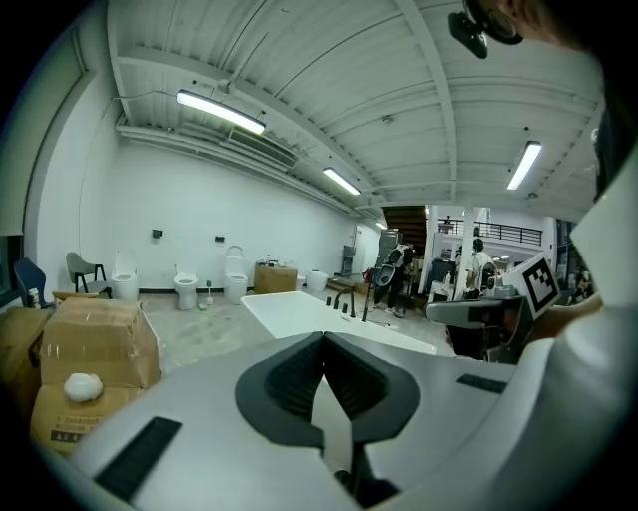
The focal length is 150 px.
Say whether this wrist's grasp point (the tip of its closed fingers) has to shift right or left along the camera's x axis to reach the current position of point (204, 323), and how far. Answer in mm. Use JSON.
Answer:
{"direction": "left", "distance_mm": 1547}

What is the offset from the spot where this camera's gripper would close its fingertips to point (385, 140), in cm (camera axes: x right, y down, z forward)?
(98.6, -189.5, 180.1)

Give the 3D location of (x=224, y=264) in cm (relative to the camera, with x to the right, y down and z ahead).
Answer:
(-196.9, 14.9, 275.9)

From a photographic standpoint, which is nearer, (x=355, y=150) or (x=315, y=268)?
(x=355, y=150)

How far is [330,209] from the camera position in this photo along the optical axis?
4.82 m

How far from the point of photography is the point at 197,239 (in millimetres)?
2338

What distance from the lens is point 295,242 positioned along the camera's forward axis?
397.7 centimetres

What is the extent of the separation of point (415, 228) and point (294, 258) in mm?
3818

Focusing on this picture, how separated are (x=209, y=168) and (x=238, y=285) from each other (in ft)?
7.70

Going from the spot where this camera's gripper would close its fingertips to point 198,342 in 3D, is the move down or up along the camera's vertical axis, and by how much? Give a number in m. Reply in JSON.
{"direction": "down", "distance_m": 0.875}

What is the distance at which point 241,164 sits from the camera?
2419 mm

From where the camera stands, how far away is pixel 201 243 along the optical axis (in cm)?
240.0

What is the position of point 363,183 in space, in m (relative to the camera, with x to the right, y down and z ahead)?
(1.046, -1.878, 3.503)

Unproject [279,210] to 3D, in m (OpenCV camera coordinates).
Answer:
(-1.033, -1.168, 3.533)

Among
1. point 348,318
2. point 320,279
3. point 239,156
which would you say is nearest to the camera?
point 348,318

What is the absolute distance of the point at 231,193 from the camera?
2683 mm

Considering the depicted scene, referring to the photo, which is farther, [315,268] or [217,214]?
[315,268]

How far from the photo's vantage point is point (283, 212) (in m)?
3.62

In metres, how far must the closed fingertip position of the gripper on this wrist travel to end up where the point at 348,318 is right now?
1.27

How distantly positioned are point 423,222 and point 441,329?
10.166 feet

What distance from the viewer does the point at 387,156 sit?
7.530 feet

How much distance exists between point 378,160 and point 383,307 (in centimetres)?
316.4

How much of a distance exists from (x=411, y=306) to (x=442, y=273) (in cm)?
111.2

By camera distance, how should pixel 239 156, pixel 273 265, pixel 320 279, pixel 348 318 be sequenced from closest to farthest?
pixel 348 318 < pixel 239 156 < pixel 273 265 < pixel 320 279

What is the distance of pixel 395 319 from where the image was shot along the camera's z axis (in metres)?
2.69

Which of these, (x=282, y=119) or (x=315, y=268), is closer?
(x=282, y=119)

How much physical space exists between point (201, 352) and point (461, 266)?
14.899 feet
